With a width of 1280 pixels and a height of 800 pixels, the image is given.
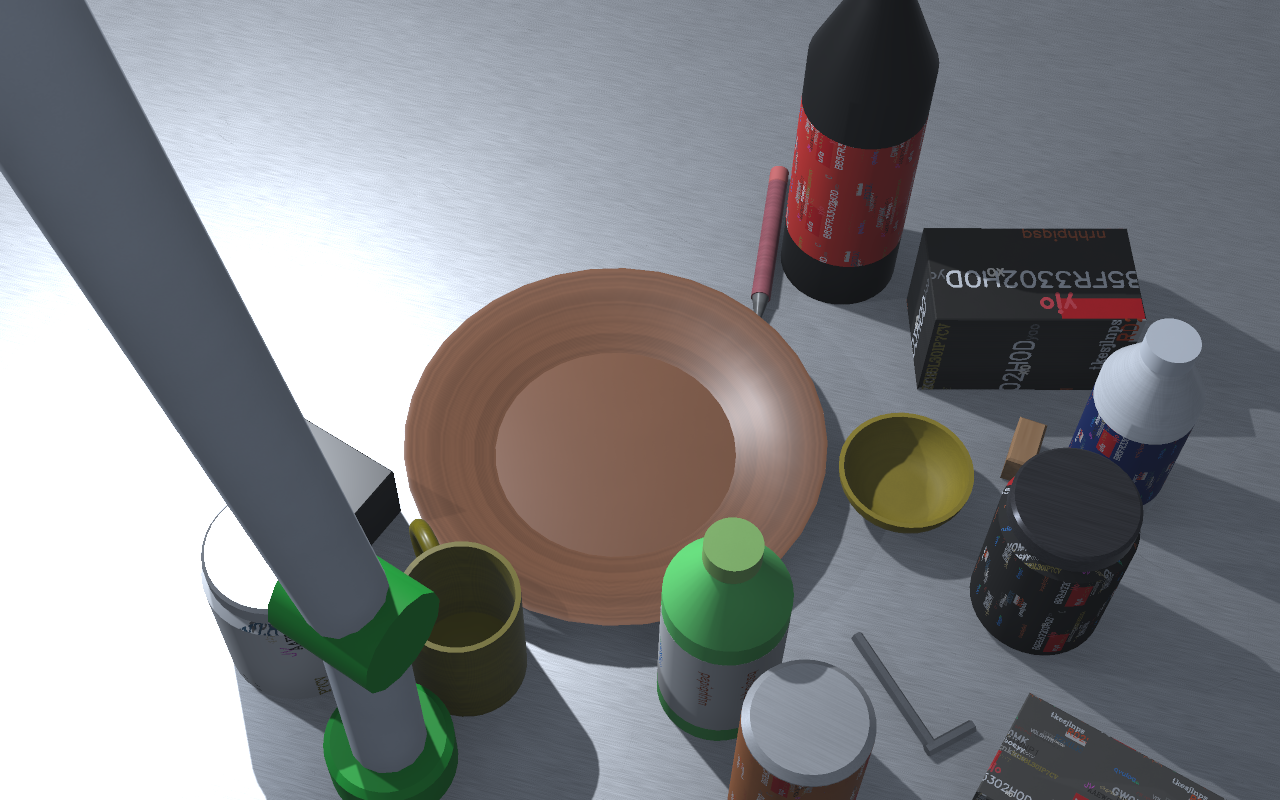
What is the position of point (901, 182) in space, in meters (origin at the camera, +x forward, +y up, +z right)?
(1.038, 0.131, 0.158)

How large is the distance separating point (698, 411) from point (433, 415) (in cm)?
16.4

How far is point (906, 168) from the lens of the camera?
1029 mm

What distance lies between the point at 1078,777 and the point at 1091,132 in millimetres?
520

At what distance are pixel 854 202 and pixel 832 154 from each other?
0.132 feet

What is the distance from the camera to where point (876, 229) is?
41.93 inches

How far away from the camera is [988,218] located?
1.168 meters

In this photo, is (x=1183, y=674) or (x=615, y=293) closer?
(x=1183, y=674)

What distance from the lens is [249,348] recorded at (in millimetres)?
562

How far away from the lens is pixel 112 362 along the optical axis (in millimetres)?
1090

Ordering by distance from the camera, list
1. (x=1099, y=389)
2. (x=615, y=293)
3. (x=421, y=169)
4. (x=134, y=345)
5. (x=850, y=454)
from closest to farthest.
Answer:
(x=134, y=345)
(x=1099, y=389)
(x=850, y=454)
(x=615, y=293)
(x=421, y=169)

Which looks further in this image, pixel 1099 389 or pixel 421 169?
pixel 421 169

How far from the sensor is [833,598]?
100.5 cm

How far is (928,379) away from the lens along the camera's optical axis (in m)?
1.078

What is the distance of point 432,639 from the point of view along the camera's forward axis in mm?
982

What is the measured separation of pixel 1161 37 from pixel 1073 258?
0.999ft

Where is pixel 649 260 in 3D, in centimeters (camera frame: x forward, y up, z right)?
(114.3, 9.3, 0.6)
